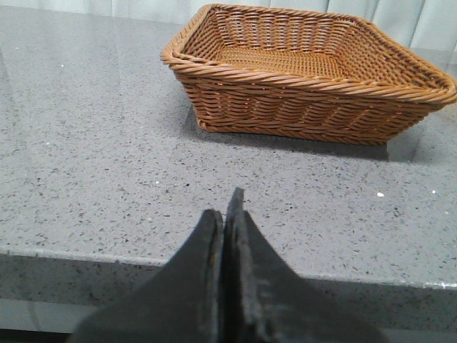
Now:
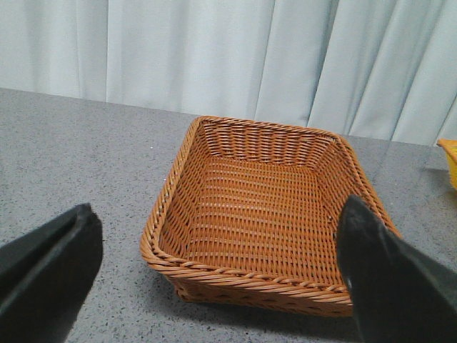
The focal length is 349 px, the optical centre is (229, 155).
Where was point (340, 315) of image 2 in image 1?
[370, 137]
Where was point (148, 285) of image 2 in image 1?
[170, 122]
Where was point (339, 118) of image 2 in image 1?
hidden
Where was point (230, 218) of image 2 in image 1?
hidden
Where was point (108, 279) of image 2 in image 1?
[129, 116]
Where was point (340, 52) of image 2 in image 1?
out of view
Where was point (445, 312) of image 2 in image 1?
on the gripper
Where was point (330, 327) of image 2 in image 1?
[360, 150]
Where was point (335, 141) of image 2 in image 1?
[355, 21]
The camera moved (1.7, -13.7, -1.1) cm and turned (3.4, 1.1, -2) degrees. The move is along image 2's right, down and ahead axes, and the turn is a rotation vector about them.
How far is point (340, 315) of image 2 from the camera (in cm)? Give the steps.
In image 1: (370, 137)
Lens distortion: small
Without the rotation = (370, 137) rotated by (-3.4, -1.1, 2) degrees = (362, 163)
Disparity in y = 163 - 315 = -152 px
Pixels from centre = 163 - 155 = 8 px
Depth = (focal length * move down - pixels from centre * move ahead) / disparity = (349 * (-13.7) - 8 * (-1.1)) / (-152) = (-4781.3 - (-8.8)) / (-152) = -4772.5 / (-152) = 31.4 cm
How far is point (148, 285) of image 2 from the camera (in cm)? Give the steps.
In image 1: (170, 122)
Lens distortion: small
Without the rotation = (170, 122) rotated by (-3.4, -1.1, 2) degrees = (164, 141)
Disparity in y = 141 - 285 = -144 px
Pixels from centre = 141 - 155 = -14 px
Depth = (focal length * move down - pixels from centre * move ahead) / disparity = (349 * (-13.7) - (-14) * (-1.1)) / (-144) = (-4781.3 - 15.4) / (-144) = -4796.7 / (-144) = 33.3 cm
